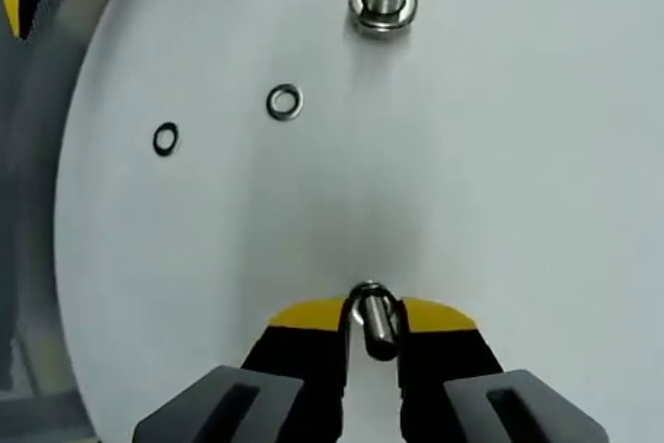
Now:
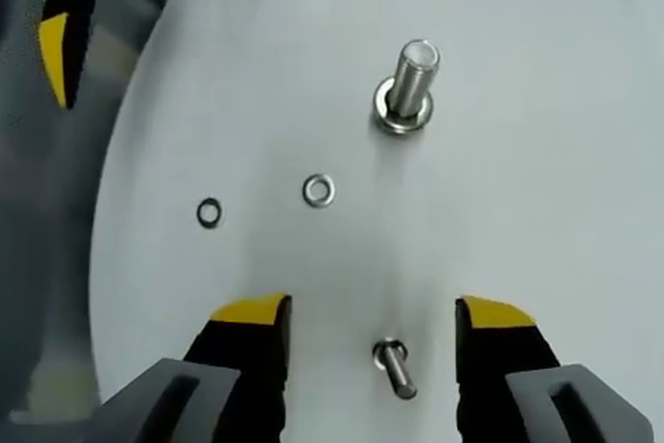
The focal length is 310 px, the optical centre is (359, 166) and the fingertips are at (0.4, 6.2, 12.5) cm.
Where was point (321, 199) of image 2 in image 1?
[287, 112]
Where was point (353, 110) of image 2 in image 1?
[326, 15]
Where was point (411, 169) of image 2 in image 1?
[390, 76]
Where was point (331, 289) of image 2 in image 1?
[298, 218]
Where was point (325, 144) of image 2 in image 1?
[293, 52]
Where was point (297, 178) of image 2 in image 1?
[261, 90]
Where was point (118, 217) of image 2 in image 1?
[80, 159]
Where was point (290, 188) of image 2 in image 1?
[253, 102]
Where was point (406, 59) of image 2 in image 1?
out of view
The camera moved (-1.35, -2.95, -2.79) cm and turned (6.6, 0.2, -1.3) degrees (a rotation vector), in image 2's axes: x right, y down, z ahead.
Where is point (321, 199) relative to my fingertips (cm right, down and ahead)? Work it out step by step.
Same point in image 1: (287, 112)
Lens distortion: small
Corrected for the turn = (287, 112) rotated by (-6.6, -0.2, 1.3) degrees = (288, 147)
Shift in y = 147 - 199 = -52 px
Pixels from centre = 147 - 166 = -19 px
Depth = (focal length * move down - pixels from centre * move ahead) / shift = (310 * (-2.95) - (-19) * (-2.79)) / (-52) = (-914.5 - 53.01) / (-52) = -967.51 / (-52) = 18.6 cm
Right of the camera = (x - centre x) * depth / focal length = (321 - 359) * 18.6 / 310 = -2.3 cm
Down from the camera = (y - centre y) * depth / focal length = (199 - 166) * 18.6 / 310 = 2.0 cm
Offset = (right, down, depth) - fingertips = (-2.3, 2.0, 18.6) - (0.4, 6.2, 12.5) = (-2.7, -4.2, 6.1) cm
Between the fingers? no
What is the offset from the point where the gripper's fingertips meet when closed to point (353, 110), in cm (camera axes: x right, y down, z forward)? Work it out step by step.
Same point in image 1: (326, 15)
Lens distortion: too large to triangulate
Estimated depth ≈ 19.5 cm
Right of the camera = (x - centre x) * depth / focal length = (353 - 359) * 19.5 / 310 = -0.4 cm
Down from the camera = (y - centre y) * depth / focal length = (110 - 166) * 19.5 / 310 = -3.5 cm
Offset = (right, down, depth) - fingertips = (-0.4, -3.5, 19.5) - (0.4, 6.2, 12.5) = (-0.8, -9.7, 7.0) cm
Between the fingers? no
